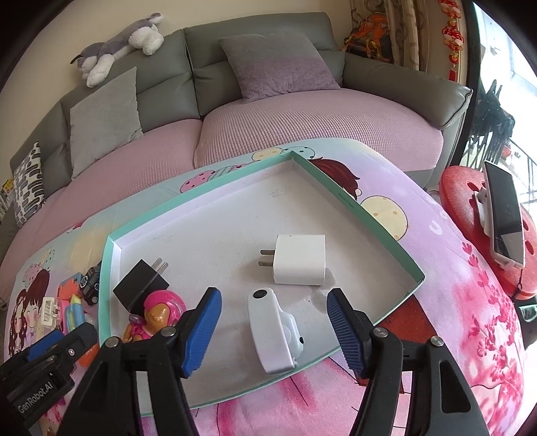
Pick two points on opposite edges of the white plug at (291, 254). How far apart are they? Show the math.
Real span ≈ 4.2 cm
Endpoints: (291, 284), (292, 235)
Span in pixels = √((292 − 291)² + (284 − 235)²) = 49 px
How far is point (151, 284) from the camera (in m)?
0.17
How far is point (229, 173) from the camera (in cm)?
25.5
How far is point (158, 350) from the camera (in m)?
0.06
